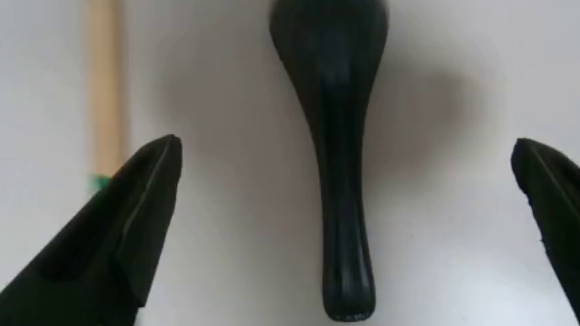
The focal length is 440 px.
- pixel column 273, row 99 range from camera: 18.8 centimetres
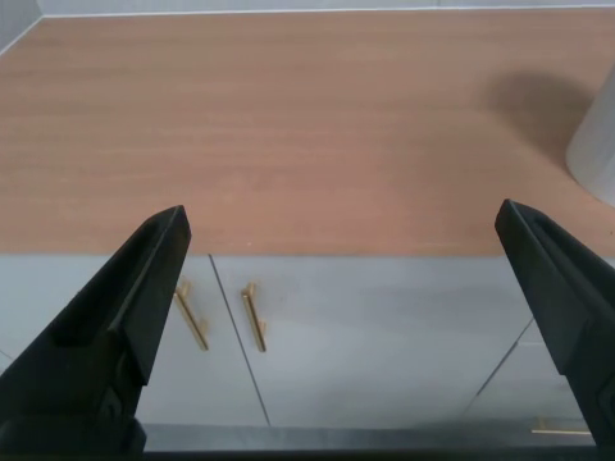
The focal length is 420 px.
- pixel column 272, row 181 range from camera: 49.0 centimetres
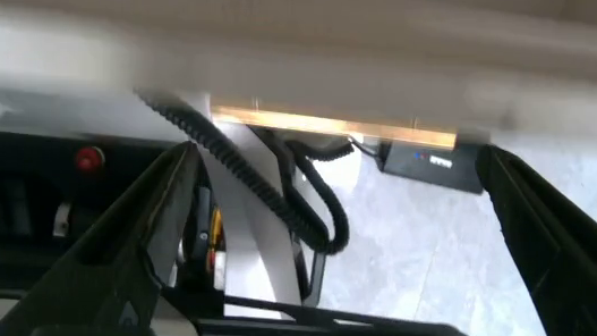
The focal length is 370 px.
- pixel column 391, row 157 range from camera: 70.6 centimetres
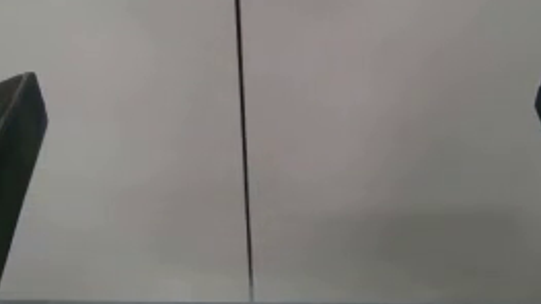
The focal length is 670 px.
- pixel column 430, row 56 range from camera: 40.8 centimetres
